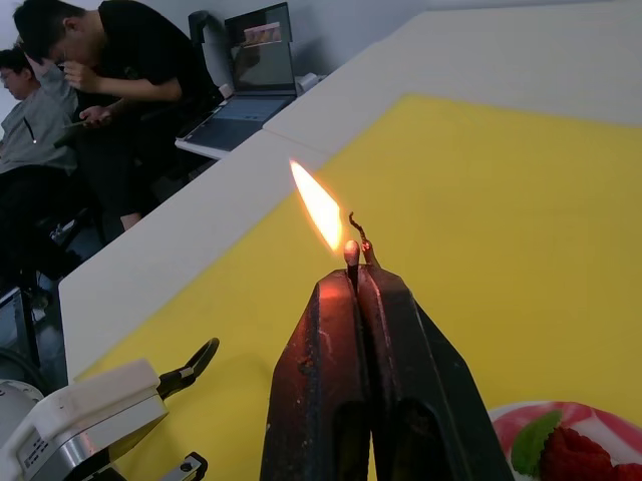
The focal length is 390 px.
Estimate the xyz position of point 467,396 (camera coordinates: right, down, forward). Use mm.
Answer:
(23, 24, 61)

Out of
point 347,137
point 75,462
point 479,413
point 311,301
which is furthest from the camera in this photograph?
point 347,137

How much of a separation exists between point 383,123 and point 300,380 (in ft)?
1.578

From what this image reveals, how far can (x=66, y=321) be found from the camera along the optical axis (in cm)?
47.6

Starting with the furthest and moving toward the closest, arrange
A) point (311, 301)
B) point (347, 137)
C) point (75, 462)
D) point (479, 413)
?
point (347, 137), point (75, 462), point (311, 301), point (479, 413)

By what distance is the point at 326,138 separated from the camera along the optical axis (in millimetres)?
543

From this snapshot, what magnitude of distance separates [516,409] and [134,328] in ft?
1.194

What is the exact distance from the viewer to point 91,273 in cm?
53.7

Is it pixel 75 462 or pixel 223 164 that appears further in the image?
pixel 223 164

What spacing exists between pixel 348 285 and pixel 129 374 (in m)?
0.128

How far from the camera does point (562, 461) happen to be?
0.159 meters

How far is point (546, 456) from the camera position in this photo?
0.531 ft

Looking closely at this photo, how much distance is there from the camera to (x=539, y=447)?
0.539ft

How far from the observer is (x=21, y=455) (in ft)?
0.475

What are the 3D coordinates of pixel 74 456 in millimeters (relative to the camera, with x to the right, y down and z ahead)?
(-87, 75, 138)

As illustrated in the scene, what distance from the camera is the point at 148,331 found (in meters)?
0.395

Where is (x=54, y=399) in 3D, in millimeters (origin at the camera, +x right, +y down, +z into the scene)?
(-97, 57, 142)

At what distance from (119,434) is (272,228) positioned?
0.294 metres

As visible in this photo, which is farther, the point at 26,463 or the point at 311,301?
the point at 26,463

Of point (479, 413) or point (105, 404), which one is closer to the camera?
point (479, 413)

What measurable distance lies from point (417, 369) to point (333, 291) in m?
0.025

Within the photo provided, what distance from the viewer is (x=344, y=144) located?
50.9 centimetres
